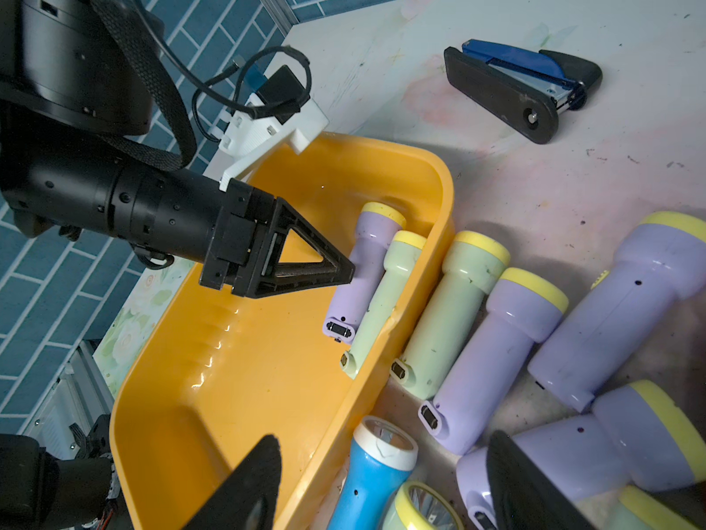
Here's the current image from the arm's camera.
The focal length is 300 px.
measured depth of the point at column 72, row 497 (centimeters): 33
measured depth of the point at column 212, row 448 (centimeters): 32
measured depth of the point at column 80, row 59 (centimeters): 16
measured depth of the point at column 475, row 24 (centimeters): 38
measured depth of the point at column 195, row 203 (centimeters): 20
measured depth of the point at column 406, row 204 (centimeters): 30
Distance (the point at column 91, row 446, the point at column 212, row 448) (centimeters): 21
